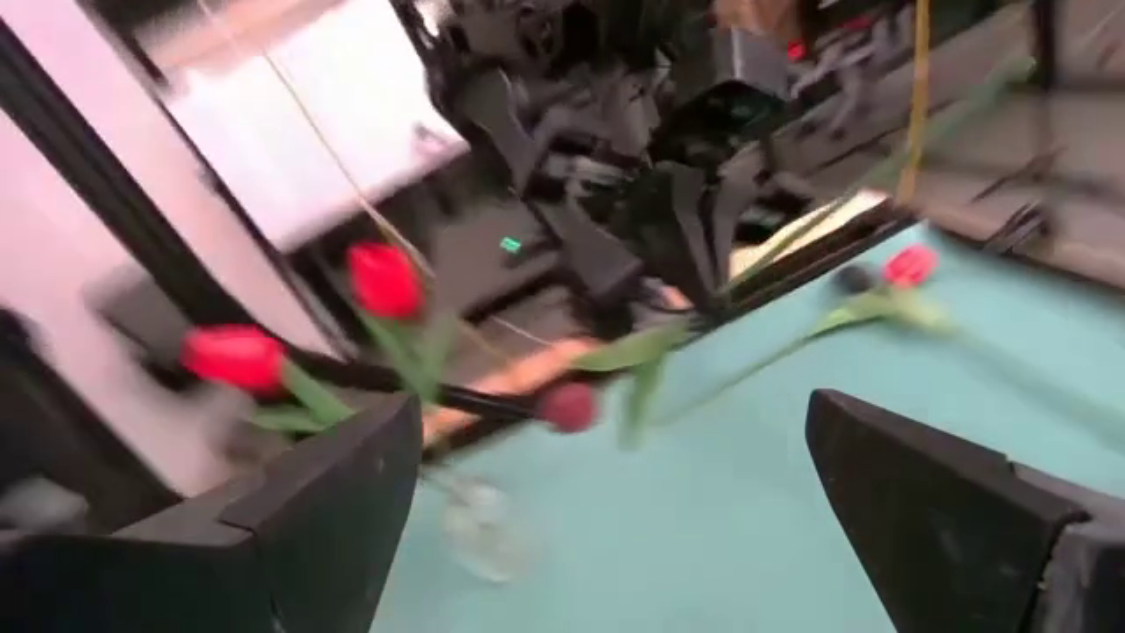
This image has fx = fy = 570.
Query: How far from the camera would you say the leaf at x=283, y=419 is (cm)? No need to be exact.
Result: 37 centimetres
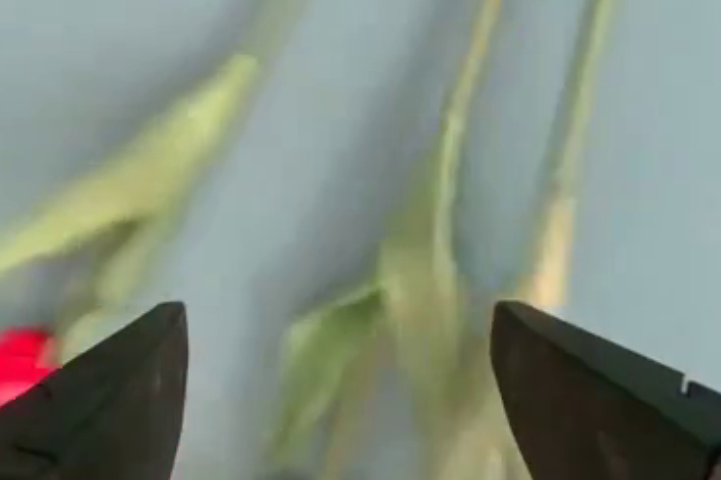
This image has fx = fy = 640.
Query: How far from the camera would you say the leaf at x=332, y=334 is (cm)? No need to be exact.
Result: 17 centimetres
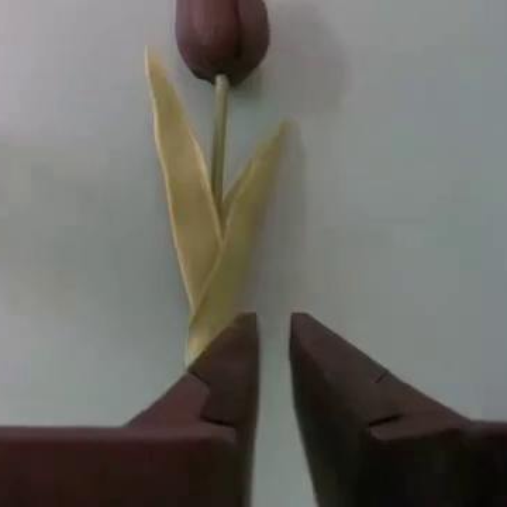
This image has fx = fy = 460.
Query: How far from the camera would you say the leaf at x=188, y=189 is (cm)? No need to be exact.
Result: 17 centimetres
